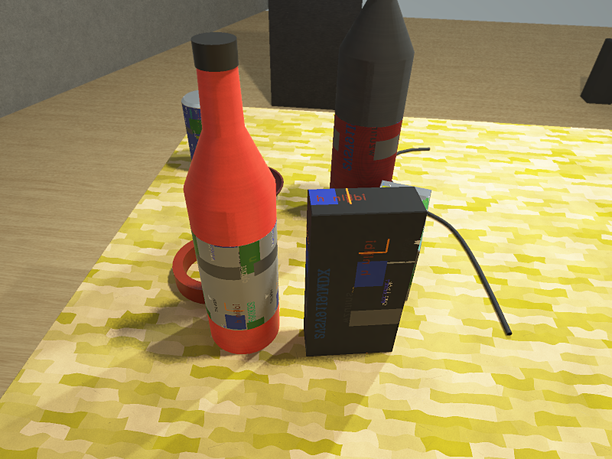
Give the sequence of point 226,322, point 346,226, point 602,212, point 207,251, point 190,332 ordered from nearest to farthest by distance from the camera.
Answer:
point 346,226 → point 207,251 → point 226,322 → point 190,332 → point 602,212

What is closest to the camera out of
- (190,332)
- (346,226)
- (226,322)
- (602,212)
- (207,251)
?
(346,226)

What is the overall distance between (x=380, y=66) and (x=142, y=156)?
1.887 m

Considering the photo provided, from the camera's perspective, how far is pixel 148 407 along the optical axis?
395 mm

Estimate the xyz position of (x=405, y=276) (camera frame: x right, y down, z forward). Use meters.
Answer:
(0.088, 0.042, 0.375)

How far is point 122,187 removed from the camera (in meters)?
1.901

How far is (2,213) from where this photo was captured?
1732mm

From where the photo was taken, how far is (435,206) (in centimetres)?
65.2

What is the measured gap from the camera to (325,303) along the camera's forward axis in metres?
0.389

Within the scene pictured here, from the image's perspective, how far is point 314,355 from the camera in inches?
17.30

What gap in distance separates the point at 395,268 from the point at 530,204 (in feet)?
1.342

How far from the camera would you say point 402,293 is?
0.389 m

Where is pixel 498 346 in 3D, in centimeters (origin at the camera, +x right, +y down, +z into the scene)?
(20.7, 12.6, 45.6)

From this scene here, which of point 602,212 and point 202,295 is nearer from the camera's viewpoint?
point 202,295

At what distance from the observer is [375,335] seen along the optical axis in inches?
16.79

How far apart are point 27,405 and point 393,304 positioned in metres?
0.354

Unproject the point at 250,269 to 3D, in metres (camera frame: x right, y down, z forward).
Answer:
(-0.048, 0.035, 0.368)

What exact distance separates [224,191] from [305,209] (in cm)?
32.5

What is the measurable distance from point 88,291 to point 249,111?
0.539m

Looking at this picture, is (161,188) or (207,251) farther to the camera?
(161,188)

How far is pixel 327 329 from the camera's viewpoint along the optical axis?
0.414 meters

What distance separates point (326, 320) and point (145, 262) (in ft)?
0.880

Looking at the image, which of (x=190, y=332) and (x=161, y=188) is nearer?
(x=190, y=332)
